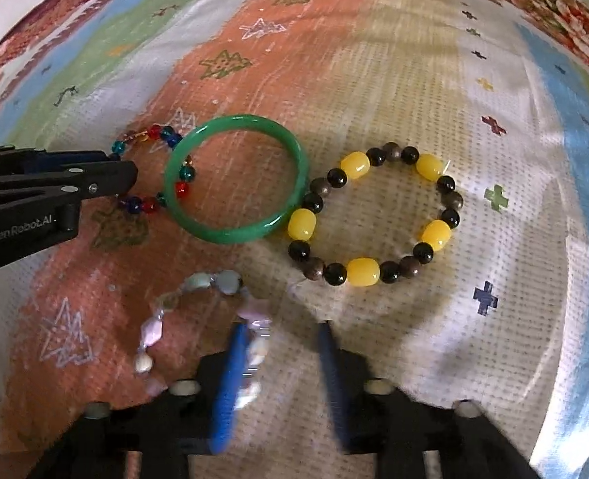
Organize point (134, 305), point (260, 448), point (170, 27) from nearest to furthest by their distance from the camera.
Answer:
1. point (260, 448)
2. point (134, 305)
3. point (170, 27)

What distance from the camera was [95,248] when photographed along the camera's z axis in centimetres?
13.5

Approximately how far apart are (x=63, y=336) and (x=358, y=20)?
31.9 centimetres

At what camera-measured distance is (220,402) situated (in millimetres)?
67

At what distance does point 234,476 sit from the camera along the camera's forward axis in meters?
0.09

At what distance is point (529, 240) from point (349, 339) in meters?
0.11

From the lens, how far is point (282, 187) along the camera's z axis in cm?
14.5

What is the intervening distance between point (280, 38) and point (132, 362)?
242mm

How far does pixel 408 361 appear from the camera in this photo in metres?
0.11

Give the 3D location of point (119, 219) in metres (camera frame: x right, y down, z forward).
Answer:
(-0.095, -0.012, 0.143)

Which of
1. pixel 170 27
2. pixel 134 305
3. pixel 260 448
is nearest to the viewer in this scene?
pixel 260 448

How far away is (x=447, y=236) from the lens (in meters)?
0.12

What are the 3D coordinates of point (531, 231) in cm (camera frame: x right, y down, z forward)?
(13.2, -0.7, 12.7)

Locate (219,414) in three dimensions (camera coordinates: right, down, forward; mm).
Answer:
(-19, 43, 63)

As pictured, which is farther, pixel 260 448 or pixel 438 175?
pixel 438 175

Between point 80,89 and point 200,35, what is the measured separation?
119mm

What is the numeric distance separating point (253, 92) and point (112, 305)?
0.15m

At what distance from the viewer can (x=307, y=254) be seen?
0.12 metres

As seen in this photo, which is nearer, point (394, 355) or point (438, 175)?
point (394, 355)

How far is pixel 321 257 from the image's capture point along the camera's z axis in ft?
0.42

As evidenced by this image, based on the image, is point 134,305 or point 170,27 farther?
point 170,27

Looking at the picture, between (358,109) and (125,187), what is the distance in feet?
0.45

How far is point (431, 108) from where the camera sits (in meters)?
0.16
